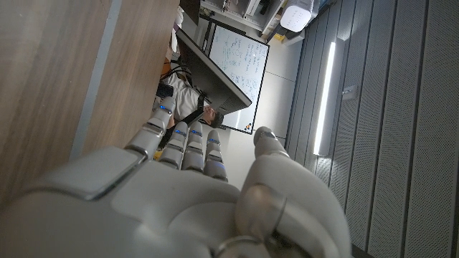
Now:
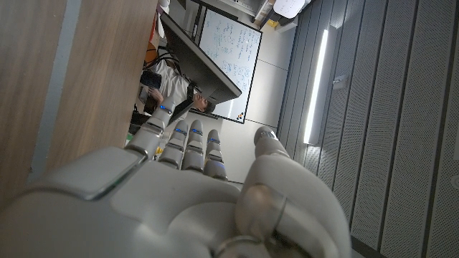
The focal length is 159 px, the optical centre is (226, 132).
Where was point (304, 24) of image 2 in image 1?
[311, 38]
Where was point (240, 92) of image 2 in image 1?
[250, 101]
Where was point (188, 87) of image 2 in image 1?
[199, 97]
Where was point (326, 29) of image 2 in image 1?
[333, 42]
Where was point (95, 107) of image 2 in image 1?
[119, 114]
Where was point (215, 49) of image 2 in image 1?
[224, 62]
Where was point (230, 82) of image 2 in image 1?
[239, 91]
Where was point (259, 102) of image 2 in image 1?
[267, 113]
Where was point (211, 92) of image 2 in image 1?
[221, 102]
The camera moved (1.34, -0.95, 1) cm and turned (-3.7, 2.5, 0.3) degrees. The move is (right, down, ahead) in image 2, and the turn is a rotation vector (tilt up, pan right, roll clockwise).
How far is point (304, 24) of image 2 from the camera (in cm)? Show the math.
Same point in image 1: (311, 38)
Lens distortion: small, but non-square pixels can throw off triangulation
Depth by eye: about 234.9 cm
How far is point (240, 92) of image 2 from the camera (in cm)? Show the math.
Same point in image 1: (250, 101)
Lens distortion: small
Corrected for the turn = (250, 101) rotated by (3.7, -2.5, -0.3) degrees = (243, 90)
Parallax in x = 243 - 240 = 3 px, too small to triangulate
Depth by eye: about 61.8 cm
